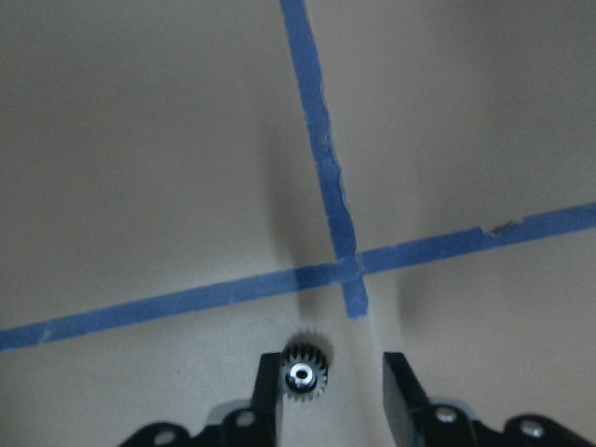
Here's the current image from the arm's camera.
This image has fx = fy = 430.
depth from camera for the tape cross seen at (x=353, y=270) 0.180 metres
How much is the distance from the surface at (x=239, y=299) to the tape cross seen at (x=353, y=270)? 0.050 metres
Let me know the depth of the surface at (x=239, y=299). 0.186 metres
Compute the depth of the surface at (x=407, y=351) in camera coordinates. 0.185 metres
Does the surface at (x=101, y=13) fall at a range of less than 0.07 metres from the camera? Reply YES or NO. NO
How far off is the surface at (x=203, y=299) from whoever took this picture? 0.187 metres
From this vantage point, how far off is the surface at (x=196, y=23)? 0.167 metres
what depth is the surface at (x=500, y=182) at 0.170 metres
